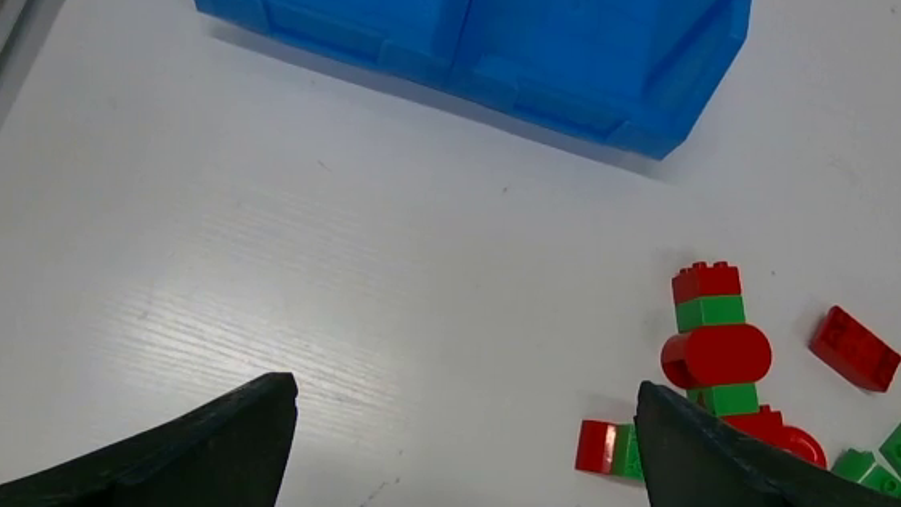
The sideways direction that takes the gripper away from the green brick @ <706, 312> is left.
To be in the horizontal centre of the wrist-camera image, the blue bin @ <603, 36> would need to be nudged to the left.
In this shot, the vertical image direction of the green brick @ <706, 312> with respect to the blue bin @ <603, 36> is down.
